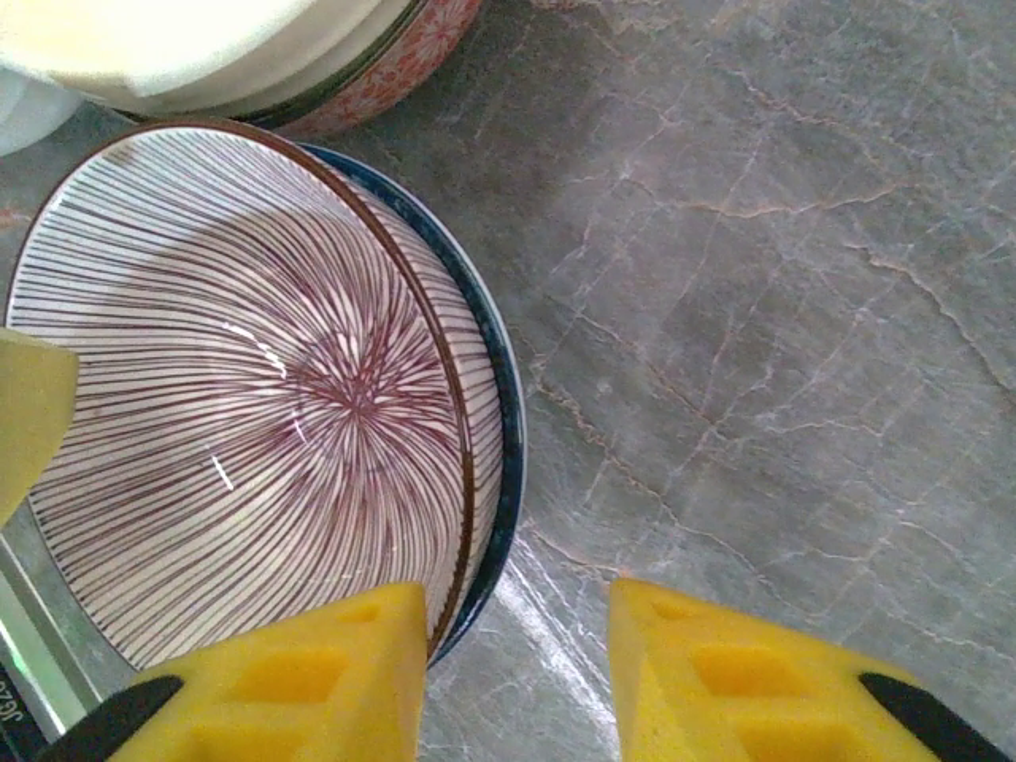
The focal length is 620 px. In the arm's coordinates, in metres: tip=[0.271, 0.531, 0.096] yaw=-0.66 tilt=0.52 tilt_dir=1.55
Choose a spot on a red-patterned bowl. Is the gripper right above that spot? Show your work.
Red-patterned bowl: at (381, 72)
Spot straight below the gripper: (605, 501)
Gap right in the image: about -0.033 m
Gap up in the image: about 0.091 m
Image right, in the arm's axes = (cos(yaw), sin(yaw)) = (cos(-0.66), sin(-0.66)) = (0.790, -0.613)
Image up, in the arm's axes = (-sin(yaw), cos(yaw)) = (0.613, 0.790)
Move = gap right * image right + gap up * image up = -0.033 * (0.790, -0.613) + 0.091 * (0.613, 0.790) = (0.030, 0.092) m
New position = tip + move = (0.271, 0.531) + (0.030, 0.092) = (0.301, 0.623) m
Length of the move = sqrt(0.030^2 + 0.092^2) = 0.097 m
Lined up (within 0.02 m)? 0.097 >= 0.02, so no
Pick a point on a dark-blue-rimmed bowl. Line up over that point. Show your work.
Dark-blue-rimmed bowl: at (505, 429)
Spot straight below the gripper: (605, 501)
Gap right in the image: about -0.006 m
Gap up in the image: about 0.026 m
Image right, in the arm's axes = (cos(yaw), sin(yaw)) = (cos(-0.66), sin(-0.66)) = (0.790, -0.613)
Image up, in the arm's axes = (-sin(yaw), cos(yaw)) = (0.613, 0.790)
Move = gap right * image right + gap up * image up = -0.006 * (0.790, -0.613) + 0.026 * (0.613, 0.790) = (0.011, 0.024) m
New position = tip + move = (0.271, 0.531) + (0.011, 0.024) = (0.282, 0.555) m
Length of the move = sqrt(0.011^2 + 0.024^2) = 0.026 m
Lined up before the move (within 0.02 m)? 0.026 >= 0.02, so no
